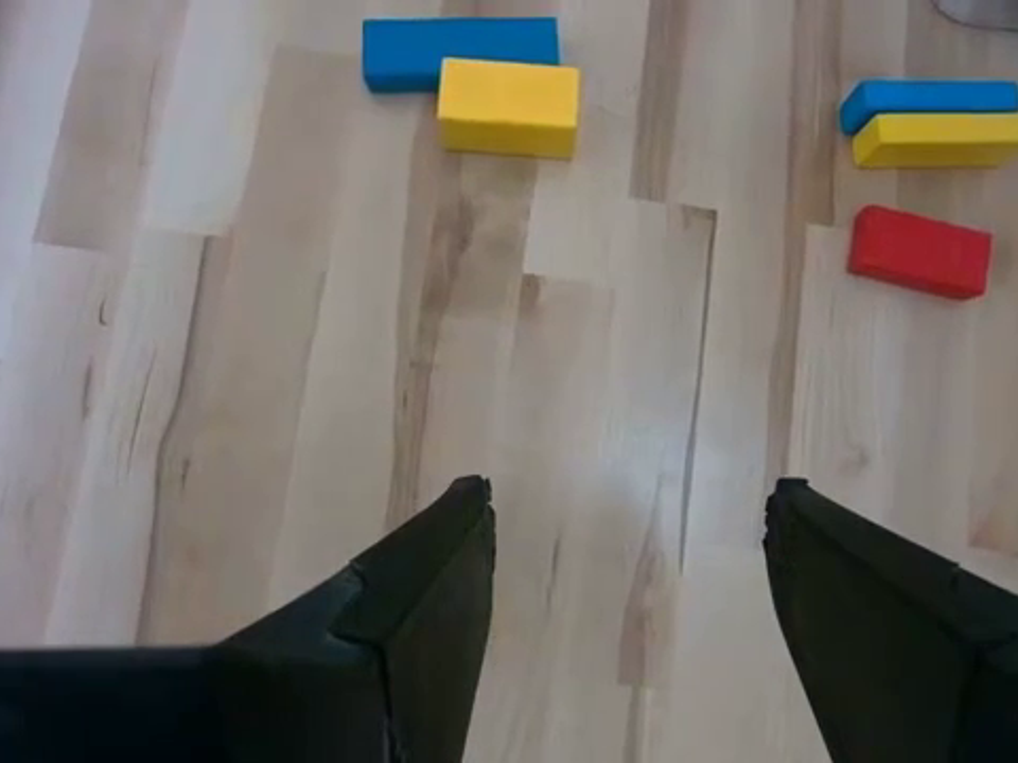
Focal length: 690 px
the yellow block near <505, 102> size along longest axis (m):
0.06
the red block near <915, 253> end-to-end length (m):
0.06
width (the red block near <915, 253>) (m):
0.03
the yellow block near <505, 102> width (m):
0.04
